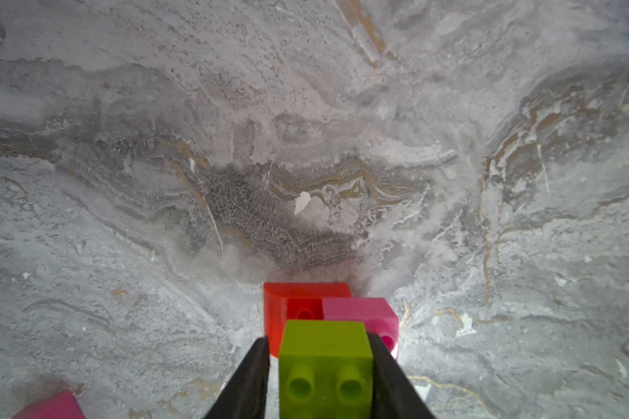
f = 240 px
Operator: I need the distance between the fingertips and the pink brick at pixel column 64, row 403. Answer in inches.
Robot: 6.2
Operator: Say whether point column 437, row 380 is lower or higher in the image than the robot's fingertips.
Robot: lower
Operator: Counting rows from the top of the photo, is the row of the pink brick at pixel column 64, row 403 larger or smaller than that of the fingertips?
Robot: larger
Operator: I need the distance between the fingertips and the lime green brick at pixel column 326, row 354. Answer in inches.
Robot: 1.0
